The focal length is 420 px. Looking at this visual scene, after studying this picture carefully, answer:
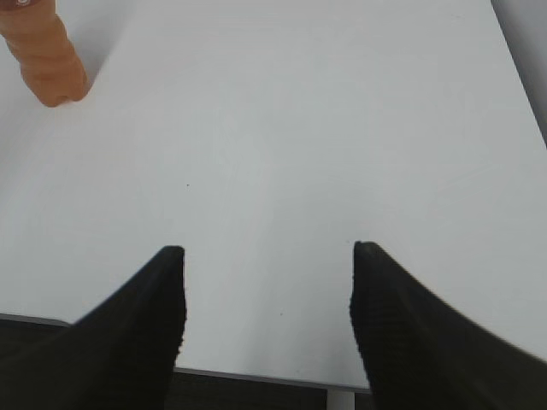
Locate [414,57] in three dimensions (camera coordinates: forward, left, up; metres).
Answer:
(0.536, -0.177, 0.167)

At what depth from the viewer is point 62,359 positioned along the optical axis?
0.068 metres

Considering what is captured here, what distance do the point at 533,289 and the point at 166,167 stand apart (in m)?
0.348

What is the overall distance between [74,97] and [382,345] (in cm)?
45.9

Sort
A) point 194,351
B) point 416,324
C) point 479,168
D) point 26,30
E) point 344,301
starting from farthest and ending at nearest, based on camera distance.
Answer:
point 479,168 > point 26,30 > point 344,301 > point 194,351 > point 416,324

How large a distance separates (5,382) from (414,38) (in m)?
0.593

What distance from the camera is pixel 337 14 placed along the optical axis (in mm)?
585

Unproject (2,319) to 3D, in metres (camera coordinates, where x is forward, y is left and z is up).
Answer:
(0.329, 0.212, -0.102)

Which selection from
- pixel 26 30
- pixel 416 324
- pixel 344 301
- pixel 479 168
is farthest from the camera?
pixel 479 168

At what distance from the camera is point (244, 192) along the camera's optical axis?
1.317 feet

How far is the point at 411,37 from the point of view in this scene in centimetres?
56.1

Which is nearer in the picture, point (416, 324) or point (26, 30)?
point (416, 324)

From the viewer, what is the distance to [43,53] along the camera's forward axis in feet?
1.338

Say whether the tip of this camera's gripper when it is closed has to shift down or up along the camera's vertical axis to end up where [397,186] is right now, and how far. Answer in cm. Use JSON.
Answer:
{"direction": "up", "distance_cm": 2.8}

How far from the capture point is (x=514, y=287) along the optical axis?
1.173ft

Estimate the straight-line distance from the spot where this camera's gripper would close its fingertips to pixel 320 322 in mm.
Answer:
228

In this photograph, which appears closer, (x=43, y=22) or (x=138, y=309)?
(x=138, y=309)

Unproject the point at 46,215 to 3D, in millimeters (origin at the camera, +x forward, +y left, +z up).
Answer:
(377, 204, -23)

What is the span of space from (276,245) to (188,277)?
0.080m

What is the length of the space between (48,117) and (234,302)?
0.946 ft

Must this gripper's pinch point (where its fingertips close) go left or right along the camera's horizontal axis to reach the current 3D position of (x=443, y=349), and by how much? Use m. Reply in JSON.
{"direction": "right", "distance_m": 0.029}

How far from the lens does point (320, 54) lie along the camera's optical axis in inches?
20.97

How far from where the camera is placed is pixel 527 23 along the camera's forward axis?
0.558 m

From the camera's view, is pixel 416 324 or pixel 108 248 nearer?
pixel 416 324

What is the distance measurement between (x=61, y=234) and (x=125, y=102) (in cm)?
17.0

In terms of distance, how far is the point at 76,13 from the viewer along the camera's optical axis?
0.559m

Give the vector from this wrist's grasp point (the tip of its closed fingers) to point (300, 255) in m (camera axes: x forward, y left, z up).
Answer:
(0.244, -0.023, -0.033)
